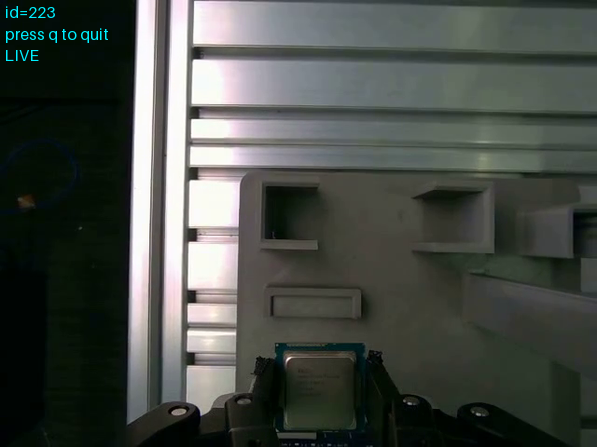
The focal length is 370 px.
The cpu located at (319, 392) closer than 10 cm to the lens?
Nope

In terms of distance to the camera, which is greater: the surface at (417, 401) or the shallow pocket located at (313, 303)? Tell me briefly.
Probably the shallow pocket located at (313, 303).

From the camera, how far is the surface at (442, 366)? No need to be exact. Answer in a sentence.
It's 23 cm away.

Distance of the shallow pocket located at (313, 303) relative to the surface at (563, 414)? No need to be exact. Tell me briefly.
About 18 cm, straight-line.

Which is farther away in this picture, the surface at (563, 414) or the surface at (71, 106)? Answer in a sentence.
The surface at (71, 106) is more distant.

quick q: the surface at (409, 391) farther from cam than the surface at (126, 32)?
Nope

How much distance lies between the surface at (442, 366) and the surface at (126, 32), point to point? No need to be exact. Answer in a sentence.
It's about 125 cm.

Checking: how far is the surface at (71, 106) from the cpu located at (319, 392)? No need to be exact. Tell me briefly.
Just about 124 cm.

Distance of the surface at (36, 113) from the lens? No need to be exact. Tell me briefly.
Approximately 108 cm.

